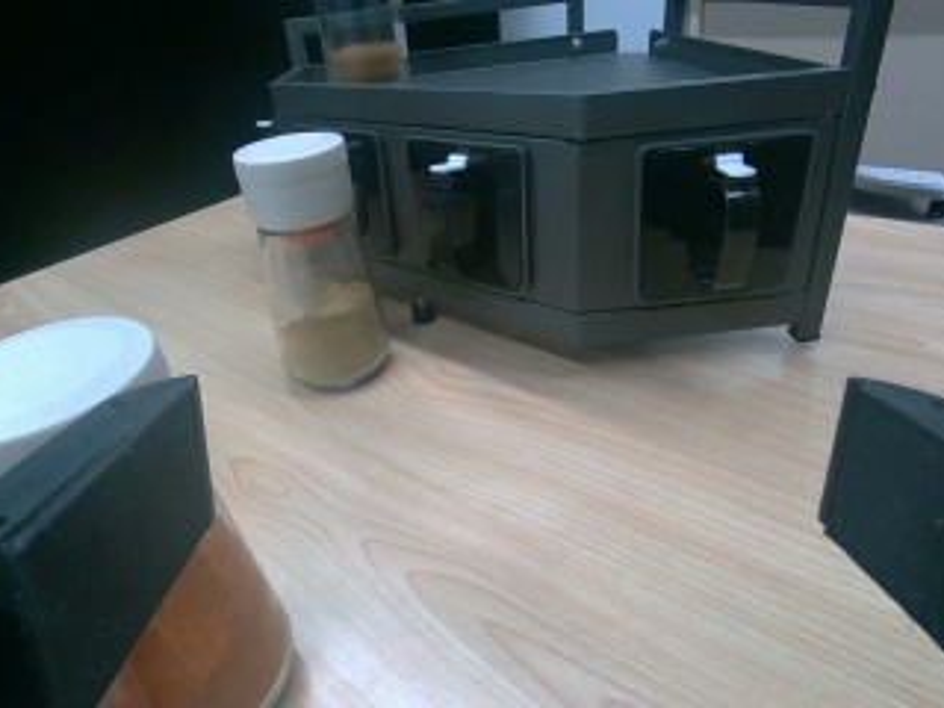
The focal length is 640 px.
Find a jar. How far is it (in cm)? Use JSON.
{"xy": [290, 166], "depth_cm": 31.8}
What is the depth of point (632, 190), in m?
0.32
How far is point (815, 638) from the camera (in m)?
0.22
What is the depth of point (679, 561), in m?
0.26
